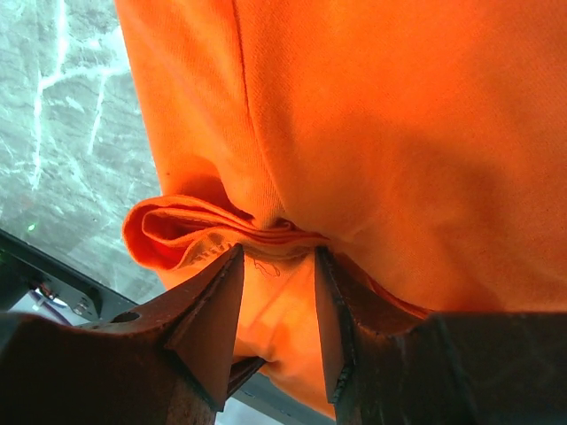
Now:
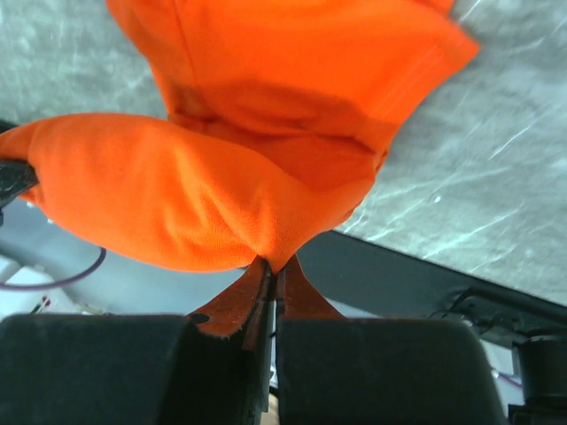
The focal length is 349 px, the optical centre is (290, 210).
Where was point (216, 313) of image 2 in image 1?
on the gripper
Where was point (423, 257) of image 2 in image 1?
out of view
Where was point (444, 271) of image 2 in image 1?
out of view
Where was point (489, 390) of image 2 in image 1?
on the gripper
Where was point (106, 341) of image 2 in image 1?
on the gripper
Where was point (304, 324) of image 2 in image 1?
on the gripper
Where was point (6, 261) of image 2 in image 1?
out of view
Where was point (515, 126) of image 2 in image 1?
out of view
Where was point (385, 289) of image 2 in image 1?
out of view
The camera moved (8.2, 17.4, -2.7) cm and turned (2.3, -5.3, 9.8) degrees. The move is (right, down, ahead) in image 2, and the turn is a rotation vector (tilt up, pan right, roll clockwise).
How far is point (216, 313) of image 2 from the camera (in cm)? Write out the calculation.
In image 1: it moves with the camera, so can't triangulate
Estimated depth ≈ 7.8 cm
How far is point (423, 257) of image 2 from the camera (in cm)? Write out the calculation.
In image 1: out of view, so can't triangulate
Estimated depth ≈ 31.7 cm
